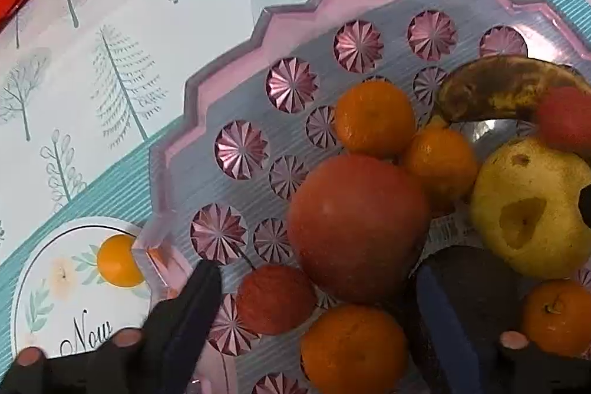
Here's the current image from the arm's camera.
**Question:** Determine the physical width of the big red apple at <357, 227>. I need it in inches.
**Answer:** 2.3 inches wide.

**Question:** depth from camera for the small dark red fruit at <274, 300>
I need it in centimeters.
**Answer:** Looks like 13.7 centimeters.

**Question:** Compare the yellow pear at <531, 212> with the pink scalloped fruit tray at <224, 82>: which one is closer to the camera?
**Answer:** The yellow pear is nearer.

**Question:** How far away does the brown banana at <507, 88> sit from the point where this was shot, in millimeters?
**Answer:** Looks like 158 millimeters.

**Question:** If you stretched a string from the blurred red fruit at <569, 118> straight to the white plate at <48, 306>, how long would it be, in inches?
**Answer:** Around 13.5 inches.

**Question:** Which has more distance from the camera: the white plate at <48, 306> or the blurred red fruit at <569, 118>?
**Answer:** The white plate is further.

